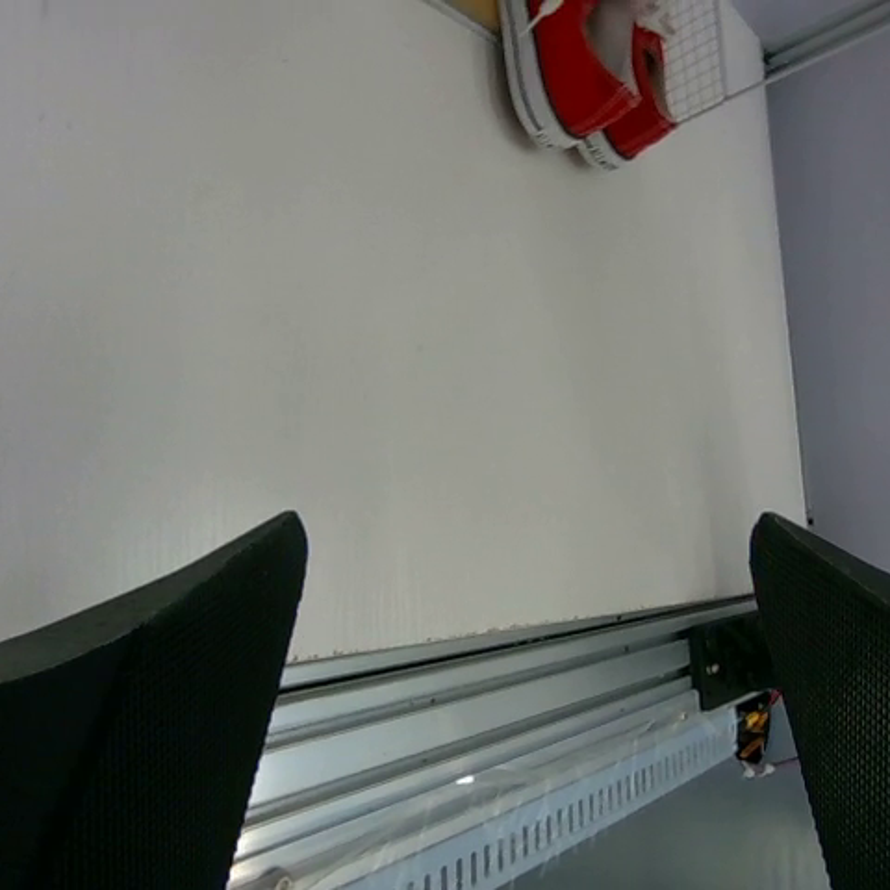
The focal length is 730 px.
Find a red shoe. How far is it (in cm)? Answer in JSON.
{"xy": [646, 125], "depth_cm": 52.1}
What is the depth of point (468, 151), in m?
0.48
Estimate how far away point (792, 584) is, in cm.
12.8
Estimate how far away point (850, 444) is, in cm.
93.5
